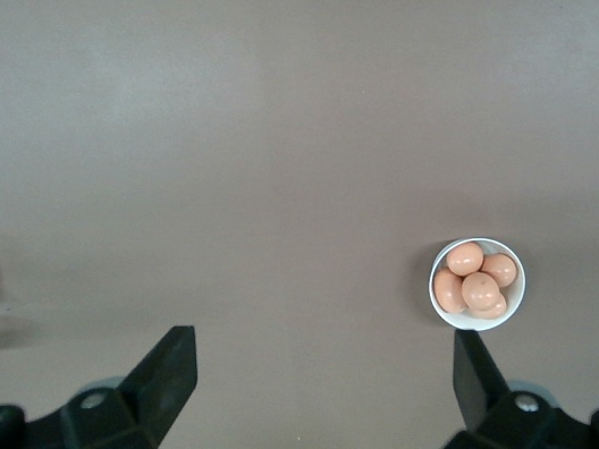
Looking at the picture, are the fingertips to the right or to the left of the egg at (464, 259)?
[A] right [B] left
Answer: B
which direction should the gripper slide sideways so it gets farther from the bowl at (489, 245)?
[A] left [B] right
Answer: A
